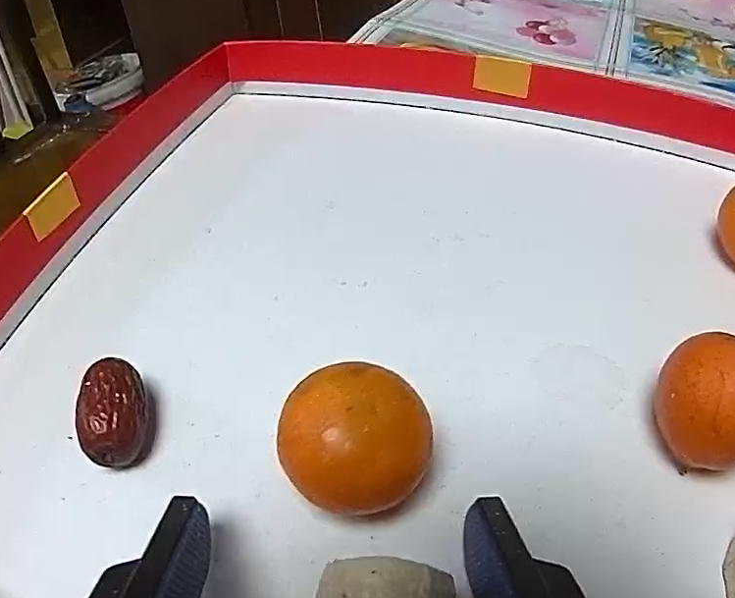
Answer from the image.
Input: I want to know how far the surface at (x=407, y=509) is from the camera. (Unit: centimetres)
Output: about 13 centimetres
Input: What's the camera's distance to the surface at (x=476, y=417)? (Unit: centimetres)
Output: about 15 centimetres
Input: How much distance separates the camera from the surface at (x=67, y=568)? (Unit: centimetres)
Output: about 12 centimetres
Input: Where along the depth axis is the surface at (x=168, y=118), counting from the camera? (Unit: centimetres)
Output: about 24 centimetres
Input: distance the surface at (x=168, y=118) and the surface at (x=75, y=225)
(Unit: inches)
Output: about 3 inches
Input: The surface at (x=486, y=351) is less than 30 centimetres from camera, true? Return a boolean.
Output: true
